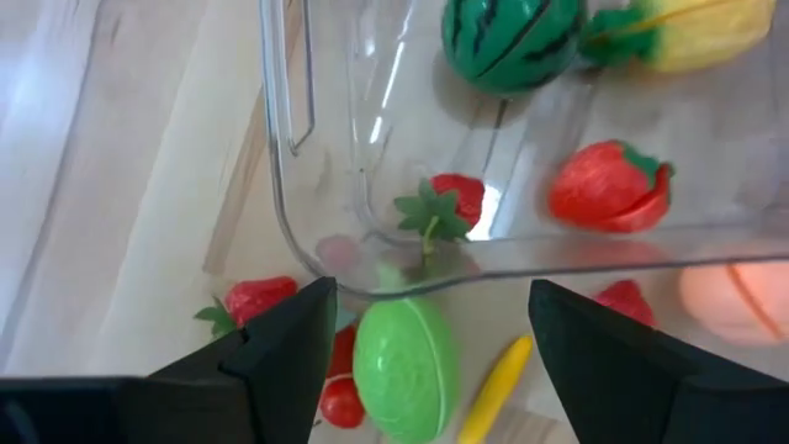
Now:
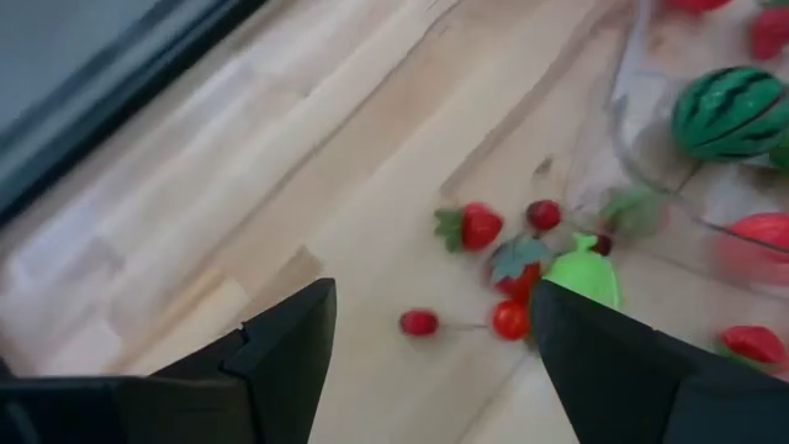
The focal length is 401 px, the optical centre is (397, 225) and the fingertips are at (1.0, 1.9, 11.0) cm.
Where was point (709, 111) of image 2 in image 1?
[474, 24]
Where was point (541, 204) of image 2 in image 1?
[326, 243]
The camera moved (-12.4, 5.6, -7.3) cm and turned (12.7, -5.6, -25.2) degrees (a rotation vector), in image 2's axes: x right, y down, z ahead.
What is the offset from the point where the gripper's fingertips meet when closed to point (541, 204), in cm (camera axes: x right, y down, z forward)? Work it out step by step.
Match in image 1: (326, 243)
Lens distortion: small
With the camera's turn undone = (326, 243) rotated by (-12.7, 5.6, 25.2) degrees = (343, 306)
Parallax in x = 343 - 541 = -198 px
Pixels from centre = 343 - 397 = -54 px
Depth = (focal length × move right - pixels from centre × move ahead) / parallax = (401 × (-12.4) - (-54) × (-7.3)) / (-198) = (-4972.4 - 394.2) / (-198) = -5366.6 / (-198) = 27.1 cm
Right of the camera = (x - centre x) × depth / focal length = (541 - 397) × 27.1 / 401 = 9.7 cm
Down from the camera = (y - centre y) × depth / focal length = (204 - 225) × 27.1 / 401 = -1.4 cm
Offset = (right, down, depth) - fingertips = (9.7, -1.4, 27.1) - (1.0, 1.9, 11.0) = (8.7, -3.3, 16.1) cm
Would the fingertips close on that exact spot? no
